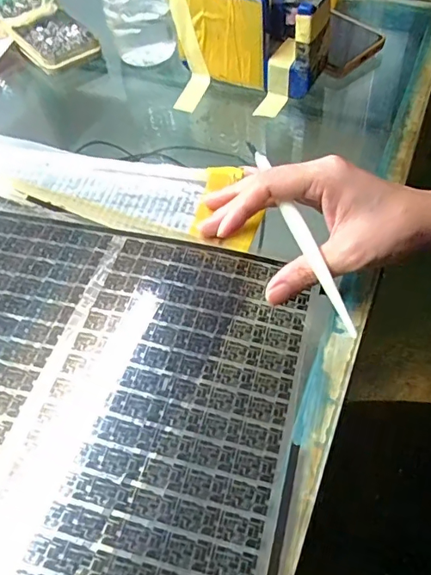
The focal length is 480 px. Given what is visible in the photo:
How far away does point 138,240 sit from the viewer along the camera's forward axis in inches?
13.31

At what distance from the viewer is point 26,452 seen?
0.260 meters

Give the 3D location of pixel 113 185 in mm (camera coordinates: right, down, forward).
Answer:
(-78, -79, 376)

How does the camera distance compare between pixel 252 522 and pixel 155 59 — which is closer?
pixel 252 522

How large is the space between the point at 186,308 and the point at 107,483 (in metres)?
0.107

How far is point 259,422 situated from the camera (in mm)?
261

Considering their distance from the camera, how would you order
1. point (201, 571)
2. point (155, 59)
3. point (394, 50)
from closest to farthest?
point (201, 571)
point (155, 59)
point (394, 50)

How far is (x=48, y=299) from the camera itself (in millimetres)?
317

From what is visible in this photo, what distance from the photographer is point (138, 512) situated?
240 millimetres

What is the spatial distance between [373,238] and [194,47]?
27.4 centimetres

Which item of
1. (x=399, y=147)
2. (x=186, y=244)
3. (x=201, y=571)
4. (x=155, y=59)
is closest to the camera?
(x=201, y=571)

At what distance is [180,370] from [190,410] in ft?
0.080

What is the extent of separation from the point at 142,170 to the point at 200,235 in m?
0.087

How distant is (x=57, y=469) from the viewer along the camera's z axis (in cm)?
25.3

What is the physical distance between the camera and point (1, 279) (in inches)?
13.01

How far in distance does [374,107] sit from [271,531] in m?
0.582

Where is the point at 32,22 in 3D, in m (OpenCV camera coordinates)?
(-0.198, -0.288, 0.534)

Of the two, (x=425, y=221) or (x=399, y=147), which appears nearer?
(x=425, y=221)

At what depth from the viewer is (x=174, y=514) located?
9.39 inches

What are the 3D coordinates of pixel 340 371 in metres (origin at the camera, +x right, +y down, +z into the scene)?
(0.074, 0.049, 0.281)

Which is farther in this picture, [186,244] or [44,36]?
[44,36]

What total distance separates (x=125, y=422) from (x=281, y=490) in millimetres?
89

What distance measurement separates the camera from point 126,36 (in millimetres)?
471
